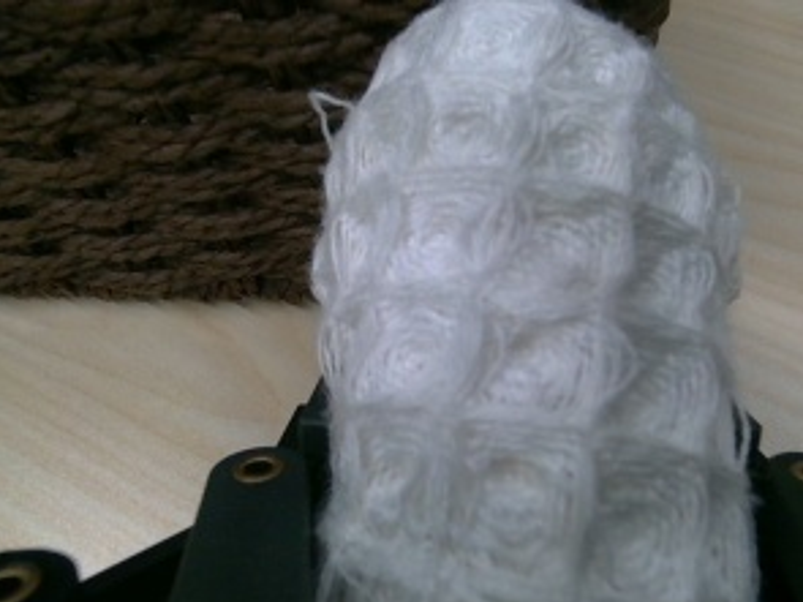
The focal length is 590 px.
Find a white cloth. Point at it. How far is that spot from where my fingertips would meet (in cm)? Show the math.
Where the fingertips would meet: pixel (489, 361), depth ≈ 11.2 cm
White cloth: pixel (532, 339), depth ≈ 6.3 cm
Ahead = object depth - fingertip depth = 6.3 - 11.2 = -4.9 cm
Right of the fingertips ≈ 0.1 cm
Down from the fingertips ≈ -0.5 cm
Straight-line distance = sqrt(ahead^2 + right^2 + down^2) = sqrt((-4.9)^2 + 0.1^2 + (-0.5)^2) = 4.9 cm
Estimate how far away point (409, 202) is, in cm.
6.9
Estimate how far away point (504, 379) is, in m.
0.062
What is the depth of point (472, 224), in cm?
6.6
